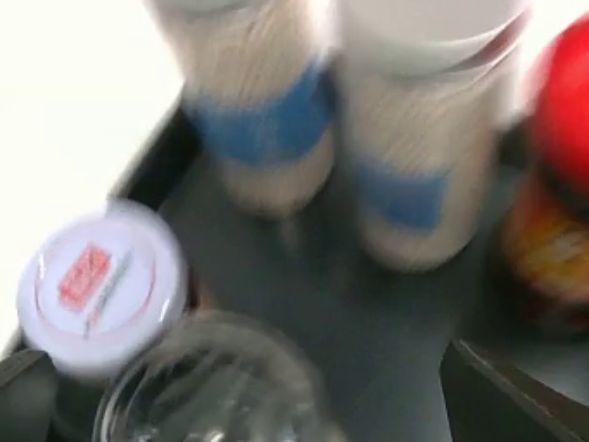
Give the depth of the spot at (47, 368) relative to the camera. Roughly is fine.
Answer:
6 in from the camera.
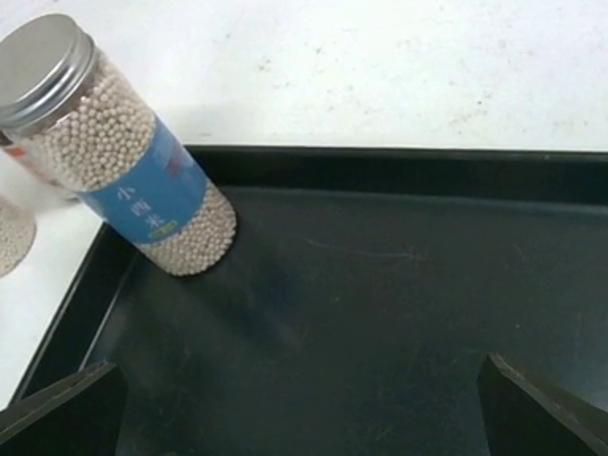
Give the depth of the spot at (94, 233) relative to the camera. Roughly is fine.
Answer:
17 in from the camera.
